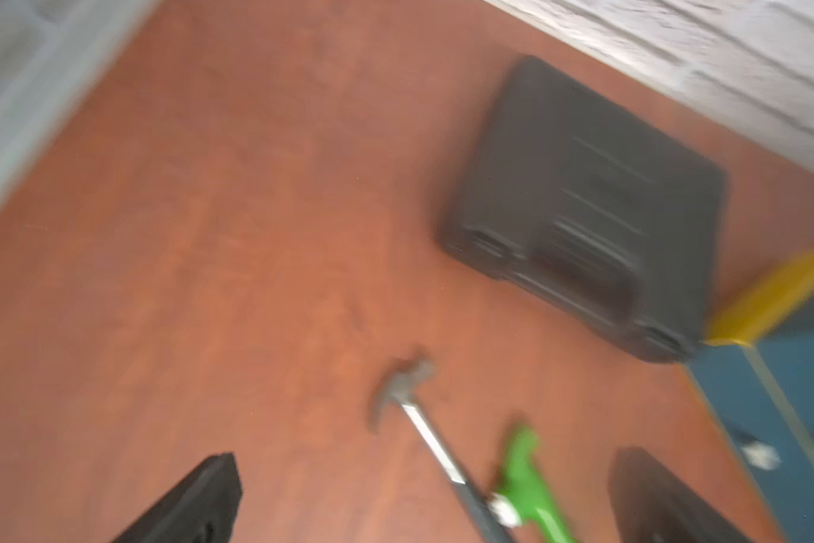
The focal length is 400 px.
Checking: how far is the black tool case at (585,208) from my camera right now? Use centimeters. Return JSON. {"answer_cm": 33.8}
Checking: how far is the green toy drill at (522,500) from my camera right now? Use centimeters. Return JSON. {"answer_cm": 31.0}
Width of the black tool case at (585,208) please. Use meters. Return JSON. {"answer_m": 0.228}
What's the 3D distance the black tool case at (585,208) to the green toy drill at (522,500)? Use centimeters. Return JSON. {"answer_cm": 22.4}
